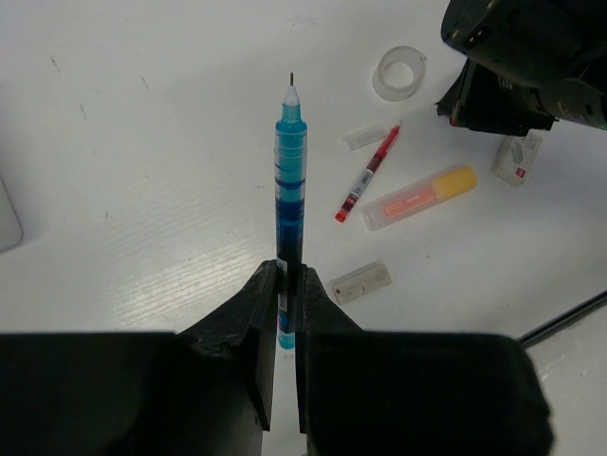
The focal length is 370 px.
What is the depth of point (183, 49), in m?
0.37
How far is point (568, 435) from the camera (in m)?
0.35
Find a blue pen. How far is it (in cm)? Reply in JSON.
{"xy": [289, 147], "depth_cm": 10.3}
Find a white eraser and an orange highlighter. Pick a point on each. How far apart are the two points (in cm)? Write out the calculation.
White eraser: pixel (517, 154), depth ≈ 37.3 cm
Orange highlighter: pixel (432, 190), depth ≈ 35.8 cm
Offset in the image plane ≈ 9.9 cm
Depth offset = 37.3 - 35.8 = 1.5 cm
Total distance = sqrt(offset in the image plane^2 + depth offset^2) = sqrt(9.9^2 + 1.5^2) = 10.0 cm
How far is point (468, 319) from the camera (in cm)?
36.1
